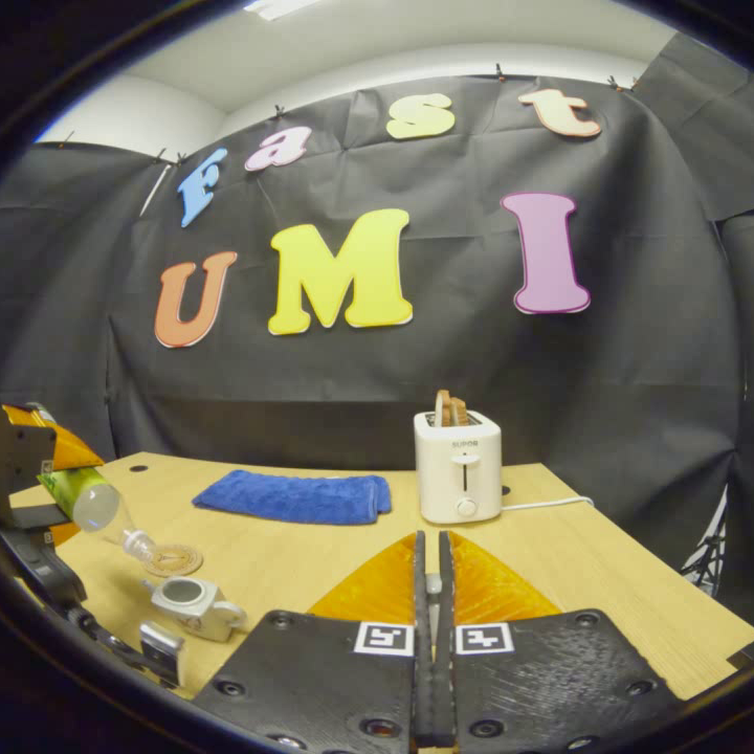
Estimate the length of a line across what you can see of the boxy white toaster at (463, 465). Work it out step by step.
Actual span: about 12.6 cm
Endpoints: (417, 469), (500, 463)
Span in the image = sqrt((500 - 417)^2 + (469 - 463)^2) = 83 px
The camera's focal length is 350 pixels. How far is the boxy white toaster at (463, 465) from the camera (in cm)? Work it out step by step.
Distance from the camera = focal length * actual span / span in the image = 350 * 12.6 / 83 = 53.1 cm
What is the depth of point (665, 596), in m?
0.242
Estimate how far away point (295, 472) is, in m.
0.808
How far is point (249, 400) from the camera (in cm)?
80.0
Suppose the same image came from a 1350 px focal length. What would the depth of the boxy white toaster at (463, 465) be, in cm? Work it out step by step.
Distance from the camera = focal length * actual span / span in the image = 1350 * 12.6 / 83 = 204.9 cm
